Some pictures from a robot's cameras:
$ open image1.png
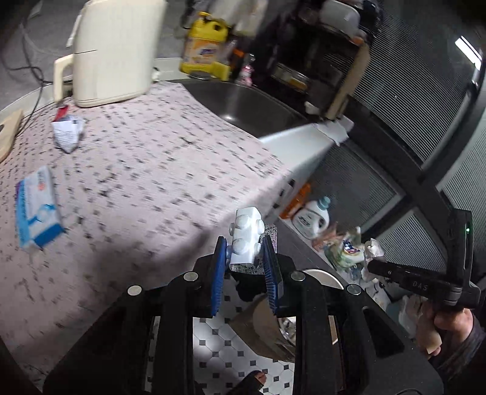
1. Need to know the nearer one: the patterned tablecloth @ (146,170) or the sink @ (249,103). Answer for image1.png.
patterned tablecloth
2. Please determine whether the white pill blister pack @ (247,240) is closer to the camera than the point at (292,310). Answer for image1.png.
No
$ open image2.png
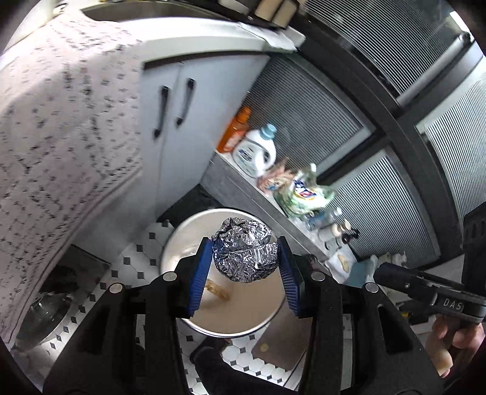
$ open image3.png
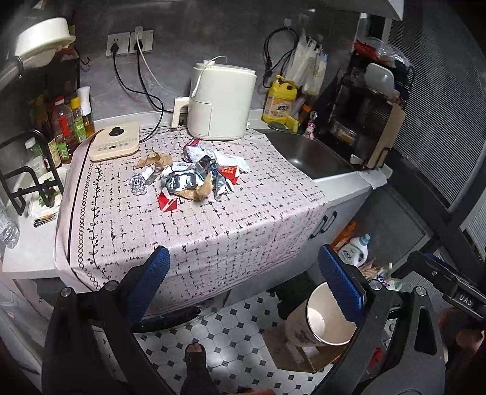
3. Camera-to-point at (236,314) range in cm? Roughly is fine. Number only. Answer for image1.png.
93
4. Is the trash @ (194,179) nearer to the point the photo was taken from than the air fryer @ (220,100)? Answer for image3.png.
Yes
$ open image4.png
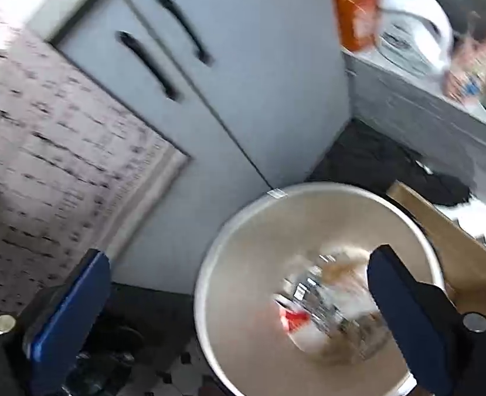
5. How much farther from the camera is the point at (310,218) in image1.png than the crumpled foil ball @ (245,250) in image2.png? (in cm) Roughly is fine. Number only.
79
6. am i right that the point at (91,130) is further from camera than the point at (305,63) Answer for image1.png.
No
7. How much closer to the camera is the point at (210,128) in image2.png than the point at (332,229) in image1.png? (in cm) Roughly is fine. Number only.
29
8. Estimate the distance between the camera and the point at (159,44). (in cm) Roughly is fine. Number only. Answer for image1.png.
43
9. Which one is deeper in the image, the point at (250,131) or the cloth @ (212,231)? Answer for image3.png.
point at (250,131)
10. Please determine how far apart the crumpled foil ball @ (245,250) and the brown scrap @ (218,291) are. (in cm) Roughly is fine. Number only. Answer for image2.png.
42
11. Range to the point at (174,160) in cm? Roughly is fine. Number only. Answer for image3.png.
50
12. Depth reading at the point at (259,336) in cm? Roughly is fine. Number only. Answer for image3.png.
91
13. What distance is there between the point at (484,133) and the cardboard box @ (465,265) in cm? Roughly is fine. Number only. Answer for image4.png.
29
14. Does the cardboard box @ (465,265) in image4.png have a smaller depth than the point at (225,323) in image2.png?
No
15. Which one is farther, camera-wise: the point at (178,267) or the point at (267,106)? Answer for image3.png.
point at (267,106)
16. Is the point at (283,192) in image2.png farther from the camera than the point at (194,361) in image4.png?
No
